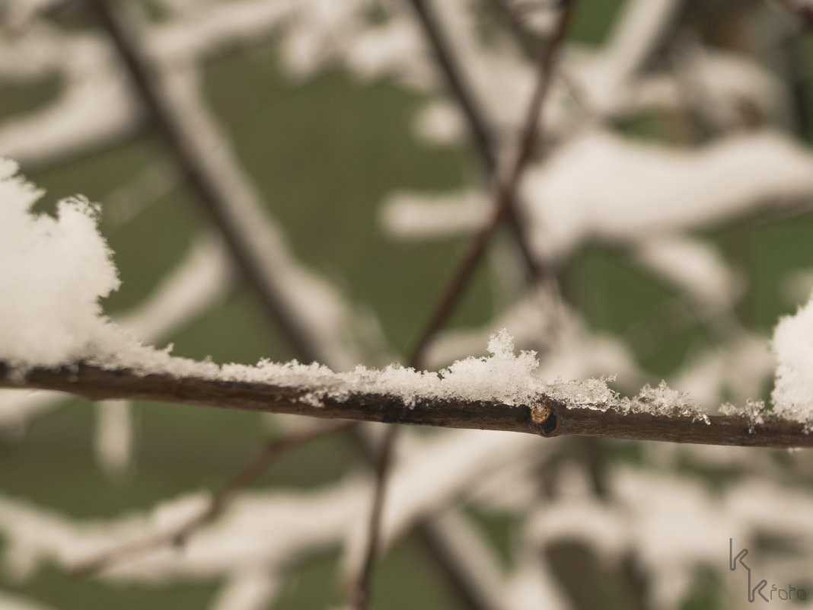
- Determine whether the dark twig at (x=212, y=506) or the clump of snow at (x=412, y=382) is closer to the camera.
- the clump of snow
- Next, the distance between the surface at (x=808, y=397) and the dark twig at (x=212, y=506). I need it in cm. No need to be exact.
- approximately 14 centimetres
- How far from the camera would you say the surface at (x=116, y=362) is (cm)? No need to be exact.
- approximately 12 centimetres
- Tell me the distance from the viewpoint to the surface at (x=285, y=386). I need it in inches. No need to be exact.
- approximately 5 inches
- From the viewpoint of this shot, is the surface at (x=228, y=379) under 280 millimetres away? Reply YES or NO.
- YES
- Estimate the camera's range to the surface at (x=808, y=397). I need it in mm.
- approximately 142 millimetres
